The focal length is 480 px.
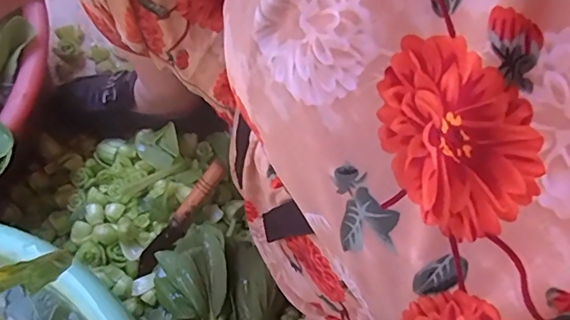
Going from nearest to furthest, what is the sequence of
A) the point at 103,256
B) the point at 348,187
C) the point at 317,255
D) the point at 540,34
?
the point at 540,34, the point at 348,187, the point at 317,255, the point at 103,256

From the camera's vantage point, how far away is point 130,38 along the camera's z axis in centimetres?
39.8

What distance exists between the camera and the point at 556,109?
0.165 m

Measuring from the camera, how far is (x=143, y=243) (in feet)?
2.178

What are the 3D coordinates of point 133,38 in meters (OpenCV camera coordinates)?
(-0.125, -0.101, 0.395)

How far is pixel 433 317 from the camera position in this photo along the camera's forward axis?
0.668ft

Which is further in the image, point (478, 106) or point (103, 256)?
point (103, 256)

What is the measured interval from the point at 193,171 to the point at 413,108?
517 mm

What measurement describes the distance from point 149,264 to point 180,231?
0.217 feet

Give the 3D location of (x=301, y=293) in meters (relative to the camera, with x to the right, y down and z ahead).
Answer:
(0.014, 0.114, 0.405)

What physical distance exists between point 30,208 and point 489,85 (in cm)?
71.9

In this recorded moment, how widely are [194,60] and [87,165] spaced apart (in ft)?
1.247

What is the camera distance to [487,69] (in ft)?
0.532

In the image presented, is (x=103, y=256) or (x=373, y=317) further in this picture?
(x=103, y=256)

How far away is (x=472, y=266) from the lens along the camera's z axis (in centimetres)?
18.8

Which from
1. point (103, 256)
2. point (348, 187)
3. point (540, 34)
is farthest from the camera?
point (103, 256)

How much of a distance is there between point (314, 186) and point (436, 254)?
6.5 cm

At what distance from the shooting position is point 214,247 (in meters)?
0.613

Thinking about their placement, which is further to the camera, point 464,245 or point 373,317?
point 373,317

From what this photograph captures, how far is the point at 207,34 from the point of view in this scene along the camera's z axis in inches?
15.27

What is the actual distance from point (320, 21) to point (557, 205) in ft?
0.377

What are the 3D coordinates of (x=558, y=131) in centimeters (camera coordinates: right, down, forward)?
(9.4, -1.0, 16.5)

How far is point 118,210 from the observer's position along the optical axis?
672 millimetres
